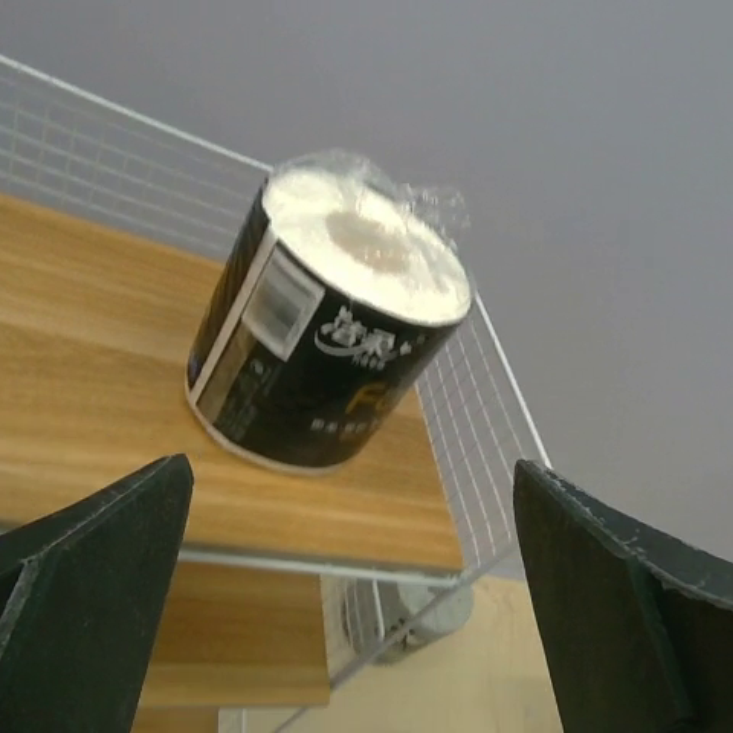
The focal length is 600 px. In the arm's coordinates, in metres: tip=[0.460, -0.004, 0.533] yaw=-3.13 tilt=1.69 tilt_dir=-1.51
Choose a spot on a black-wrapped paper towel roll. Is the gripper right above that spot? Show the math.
Black-wrapped paper towel roll: at (339, 293)
Where the gripper would land: (223, 642)
Error right in the image ~ -0.005 m (measured parallel to the ground, though from here the point appears right of the landing spot)
Error up in the image ~ 0.080 m
Image right, in the arm's axes = (cos(yaw), sin(yaw)) = (cos(-3.13), sin(-3.13)) = (-1.000, -0.012)
Image up, in the arm's axes = (-sin(yaw), cos(yaw)) = (0.012, -1.000)
Move = error right * image right + error up * image up = -0.005 * (-1.000, -0.012) + 0.080 * (0.012, -1.000) = (0.006, -0.080) m
Target = tip + move = (0.460, -0.004) + (0.006, -0.080) = (0.466, -0.084) m
Length of the move = sqrt(0.006**2 + (-0.080)**2) = 0.080 m
Lined up (within 0.02 m)? 0.080 >= 0.02, so no
